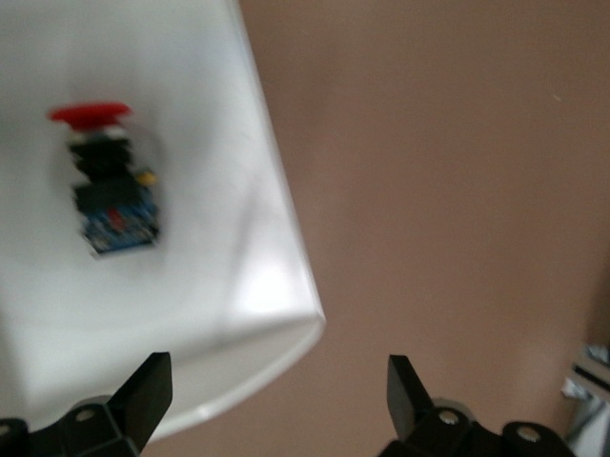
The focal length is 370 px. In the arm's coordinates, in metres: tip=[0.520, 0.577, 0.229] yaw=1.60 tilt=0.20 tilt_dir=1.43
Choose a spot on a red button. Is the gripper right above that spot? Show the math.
Red button: pixel (106, 181)
Spot straight below the gripper: (262, 292)
Error right in the picture ≈ -0.092 m
Error up in the picture ≈ 0.082 m
Picture right, in the arm's axes = (cos(yaw), sin(yaw)) = (cos(1.60), sin(1.60)) = (-0.029, 1.000)
Picture up, in the arm's axes = (-sin(yaw), cos(yaw)) = (-1.000, -0.029)
Move = error right × picture right + error up × picture up = -0.092 × (-0.029, 1.000) + 0.082 × (-1.000, -0.029) = (-0.079, -0.094) m
New position = tip + move = (0.520, 0.577) + (-0.079, -0.094) = (0.441, 0.483) m
Distance to move = √((-0.079)² + (-0.094)²) = 0.123 m
Lined up (within 0.02 m)? 0.123 ≥ 0.02, so no
